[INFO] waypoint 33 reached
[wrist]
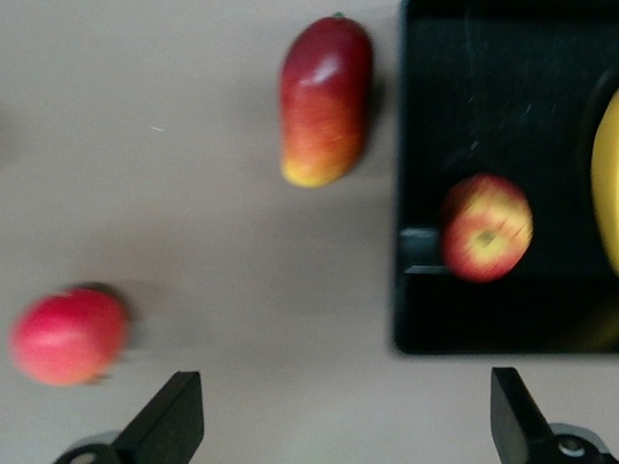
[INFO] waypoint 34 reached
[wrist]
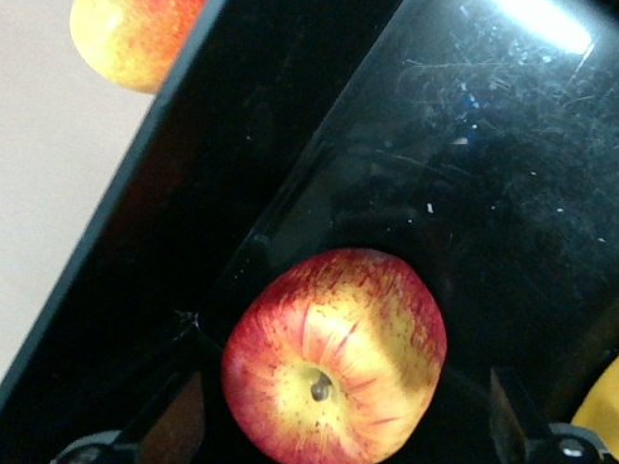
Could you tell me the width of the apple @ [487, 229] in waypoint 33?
6.4 cm
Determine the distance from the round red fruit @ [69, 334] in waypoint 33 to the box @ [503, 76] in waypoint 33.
39.4 cm
